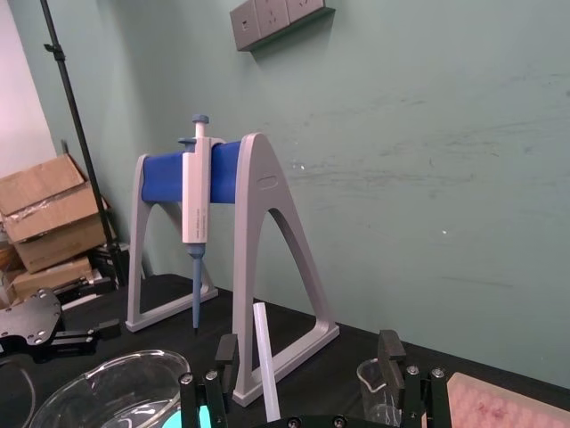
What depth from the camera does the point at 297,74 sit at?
0.755 meters

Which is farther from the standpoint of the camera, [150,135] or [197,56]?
[150,135]

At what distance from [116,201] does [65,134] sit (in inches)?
27.16

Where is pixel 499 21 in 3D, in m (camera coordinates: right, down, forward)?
(0.299, -0.281, 0.494)

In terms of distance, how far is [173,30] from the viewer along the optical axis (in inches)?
40.12

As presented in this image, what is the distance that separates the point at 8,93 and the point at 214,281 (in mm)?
1884

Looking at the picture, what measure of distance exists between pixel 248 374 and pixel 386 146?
1.567ft

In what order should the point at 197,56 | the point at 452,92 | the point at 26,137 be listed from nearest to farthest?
the point at 452,92 < the point at 197,56 < the point at 26,137

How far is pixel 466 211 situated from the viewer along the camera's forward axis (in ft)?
1.947

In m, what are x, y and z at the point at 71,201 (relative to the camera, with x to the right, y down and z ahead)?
(-0.982, -0.081, 1.577)

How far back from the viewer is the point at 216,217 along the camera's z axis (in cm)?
110.4

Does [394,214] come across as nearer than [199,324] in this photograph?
No

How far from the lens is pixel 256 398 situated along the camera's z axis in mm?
372

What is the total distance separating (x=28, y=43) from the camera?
2.007 m

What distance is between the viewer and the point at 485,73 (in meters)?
0.521

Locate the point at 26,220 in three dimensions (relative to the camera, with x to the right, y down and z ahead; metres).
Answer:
(-1.106, 0.004, 1.465)

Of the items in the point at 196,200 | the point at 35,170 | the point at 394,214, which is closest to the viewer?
the point at 196,200

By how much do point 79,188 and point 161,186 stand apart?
1357 millimetres

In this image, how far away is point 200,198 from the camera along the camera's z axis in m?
0.395

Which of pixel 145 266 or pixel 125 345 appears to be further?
pixel 145 266

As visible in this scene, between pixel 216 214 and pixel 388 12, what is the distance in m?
0.725

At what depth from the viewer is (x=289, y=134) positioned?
817mm

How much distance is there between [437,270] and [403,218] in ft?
0.384
